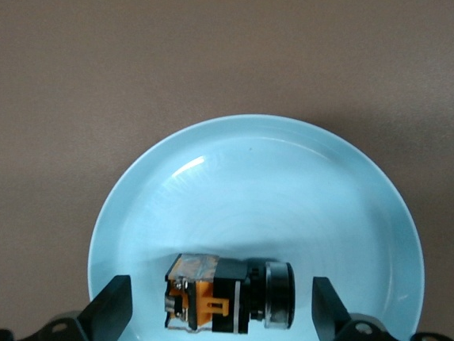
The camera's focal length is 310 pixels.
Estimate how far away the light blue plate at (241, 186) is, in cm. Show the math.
Physical size ≈ 17.8 cm
Edge pixels: (92, 239), (418, 239)
Size in pixels = 418 - 92 = 326 px
Distance = focal length * physical size / size in pixels = 310 * 17.8 / 326 = 16.9 cm
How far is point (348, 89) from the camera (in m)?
0.176
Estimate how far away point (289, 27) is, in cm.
17.3
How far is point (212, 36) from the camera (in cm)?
17.6
